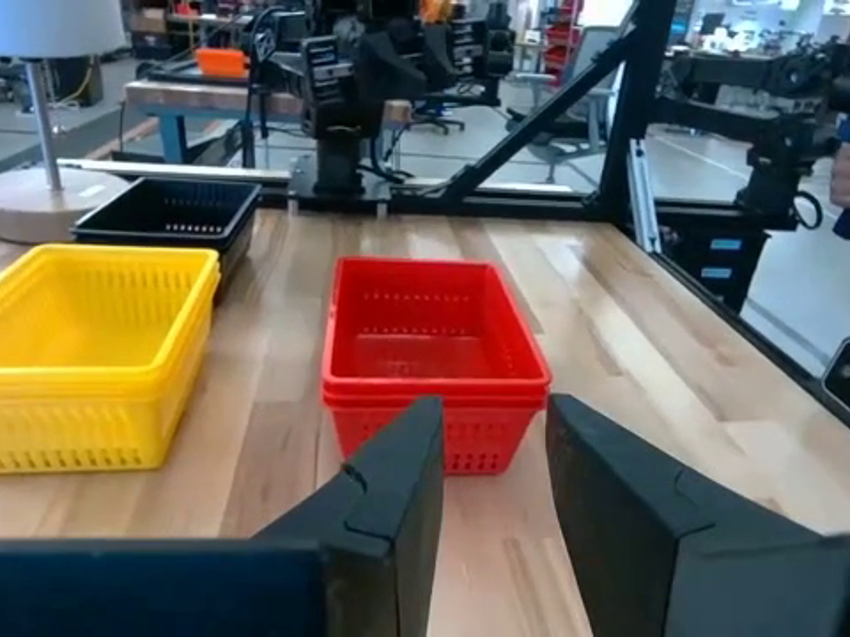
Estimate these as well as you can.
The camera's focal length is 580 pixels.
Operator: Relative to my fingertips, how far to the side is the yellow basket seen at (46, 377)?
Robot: 19.3 cm to the left.
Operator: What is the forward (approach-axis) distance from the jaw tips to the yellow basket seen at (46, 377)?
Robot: 13.6 cm.
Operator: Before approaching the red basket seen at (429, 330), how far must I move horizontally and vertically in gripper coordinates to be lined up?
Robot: 2.8 cm to the left, 10.0 cm down.
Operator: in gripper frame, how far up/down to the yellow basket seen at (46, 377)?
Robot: 5.5 cm down.
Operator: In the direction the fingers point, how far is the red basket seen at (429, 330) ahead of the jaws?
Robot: 31.7 cm.
